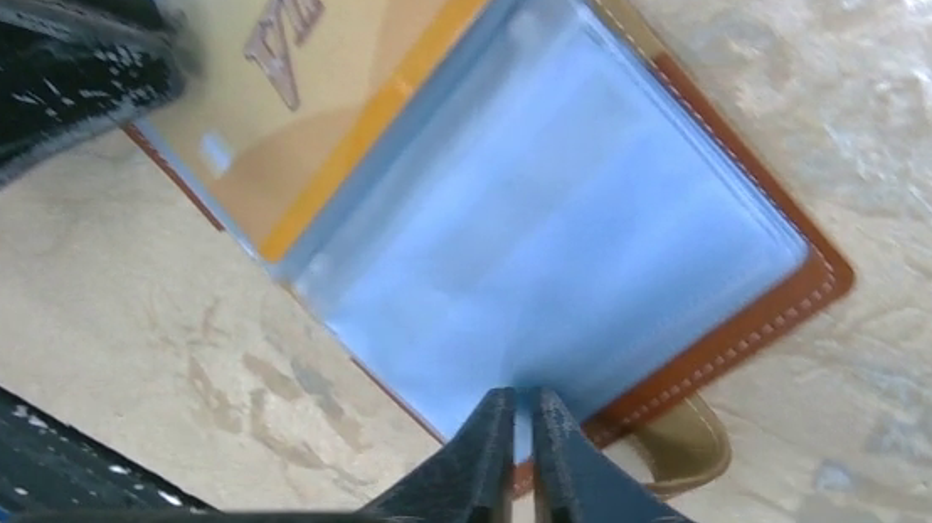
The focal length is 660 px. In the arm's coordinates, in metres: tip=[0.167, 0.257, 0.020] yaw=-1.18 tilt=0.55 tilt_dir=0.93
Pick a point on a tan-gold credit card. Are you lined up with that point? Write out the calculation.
Tan-gold credit card: pixel (320, 15)
Spot straight below the gripper: (520, 404)
Error right in the image ≈ -0.036 m
Error up in the image ≈ 0.080 m
Image right, in the arm's axes = (cos(yaw), sin(yaw)) = (cos(-1.18), sin(-1.18)) = (0.381, -0.925)
Image up, in the arm's axes = (-sin(yaw), cos(yaw)) = (0.925, 0.381)
Move = error right * image right + error up * image up = -0.036 * (0.381, -0.925) + 0.080 * (0.925, 0.381) = (0.060, 0.064) m
Goal = tip + move = (0.167, 0.257) + (0.060, 0.064) = (0.227, 0.321) m
Length of the move = sqrt(0.060^2 + 0.064^2) = 0.088 m
Lined up (within 0.02 m)? 0.088 >= 0.02, so no
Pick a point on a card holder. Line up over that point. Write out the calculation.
Card holder: pixel (556, 221)
Spot straight below the gripper: (520, 404)
Error right in the image ≈ 0.008 m
Error up in the image ≈ 0.043 m
Image right, in the arm's axes = (cos(yaw), sin(yaw)) = (cos(-1.18), sin(-1.18)) = (0.381, -0.925)
Image up, in the arm's axes = (-sin(yaw), cos(yaw)) = (0.925, 0.381)
Move = error right * image right + error up * image up = 0.008 * (0.381, -0.925) + 0.043 * (0.925, 0.381) = (0.043, 0.009) m
Goal = tip + move = (0.167, 0.257) + (0.043, 0.009) = (0.210, 0.266) m
Length of the move = sqrt(0.043^2 + 0.009^2) = 0.044 m
Lined up to begin with (within 0.02 m)? 0.044 >= 0.02, so no
